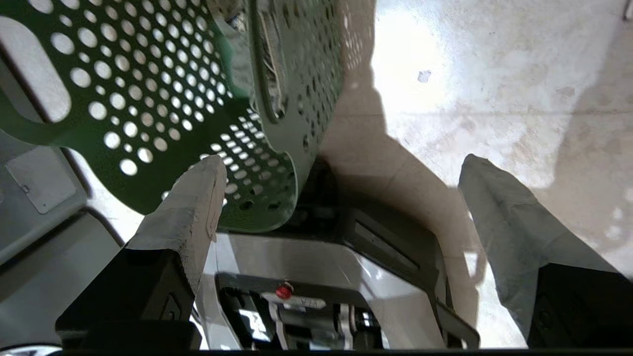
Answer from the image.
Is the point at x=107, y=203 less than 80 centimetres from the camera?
no
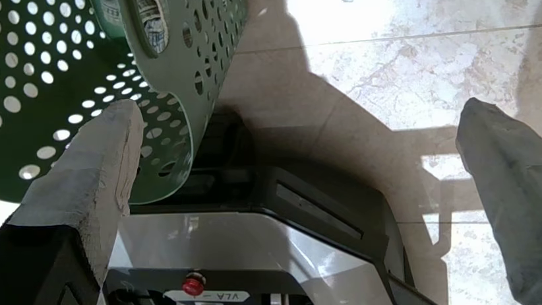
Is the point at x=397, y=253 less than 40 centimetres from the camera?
no
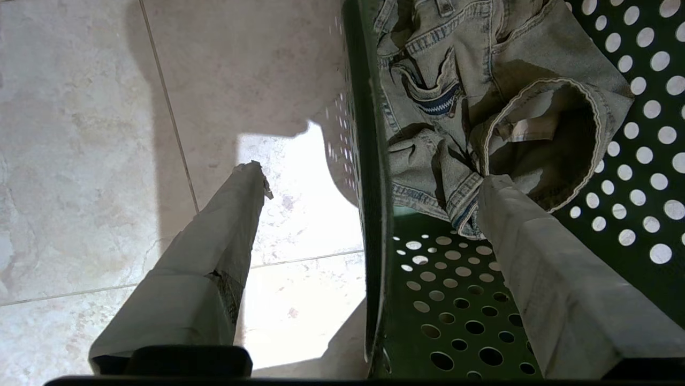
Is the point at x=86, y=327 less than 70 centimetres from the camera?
yes
